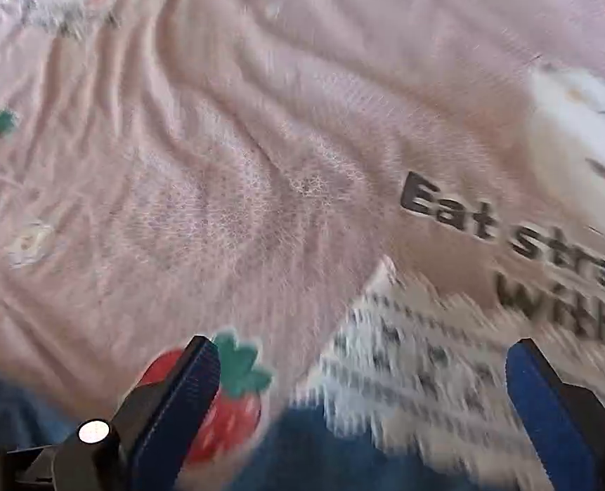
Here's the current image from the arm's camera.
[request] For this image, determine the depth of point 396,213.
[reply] Approx. 21.1 cm
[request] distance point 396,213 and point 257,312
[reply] Approx. 8.4 cm
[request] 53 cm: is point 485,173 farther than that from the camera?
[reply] No
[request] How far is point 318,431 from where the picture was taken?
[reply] Approx. 15.2 cm
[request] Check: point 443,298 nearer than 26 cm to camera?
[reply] Yes
